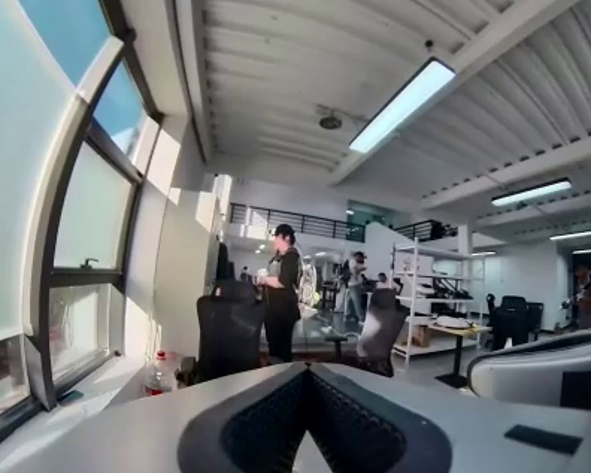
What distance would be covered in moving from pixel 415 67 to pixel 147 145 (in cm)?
224.1

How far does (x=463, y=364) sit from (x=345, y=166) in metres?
3.378

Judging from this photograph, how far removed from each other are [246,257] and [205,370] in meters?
4.160

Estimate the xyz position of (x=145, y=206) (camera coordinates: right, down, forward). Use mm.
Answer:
(-1228, -260, 1664)

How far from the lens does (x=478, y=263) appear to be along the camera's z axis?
12.407ft

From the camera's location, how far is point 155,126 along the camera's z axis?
1732 mm

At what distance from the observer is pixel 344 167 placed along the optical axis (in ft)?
9.410

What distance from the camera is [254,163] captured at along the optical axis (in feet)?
10.074

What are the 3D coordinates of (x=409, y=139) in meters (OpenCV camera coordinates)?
(1.245, -1.090, 2.234)

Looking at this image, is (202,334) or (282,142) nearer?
(202,334)

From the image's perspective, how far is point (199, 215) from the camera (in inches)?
69.81

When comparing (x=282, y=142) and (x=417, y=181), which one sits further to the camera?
(x=417, y=181)

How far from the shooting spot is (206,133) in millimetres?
2290

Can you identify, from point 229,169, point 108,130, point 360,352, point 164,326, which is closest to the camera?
point 108,130

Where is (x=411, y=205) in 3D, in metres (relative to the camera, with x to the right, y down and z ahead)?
(1.994, -0.566, 3.624)

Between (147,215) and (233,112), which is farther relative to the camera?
(233,112)

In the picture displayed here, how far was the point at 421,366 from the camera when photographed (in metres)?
2.651

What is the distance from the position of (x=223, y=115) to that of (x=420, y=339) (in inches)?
164.18

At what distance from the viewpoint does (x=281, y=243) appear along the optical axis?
2084 millimetres

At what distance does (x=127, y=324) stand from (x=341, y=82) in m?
2.622

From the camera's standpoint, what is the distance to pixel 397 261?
394.3 centimetres

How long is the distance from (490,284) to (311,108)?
17.088 ft

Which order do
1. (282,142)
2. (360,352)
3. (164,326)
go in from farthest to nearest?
(282,142)
(360,352)
(164,326)
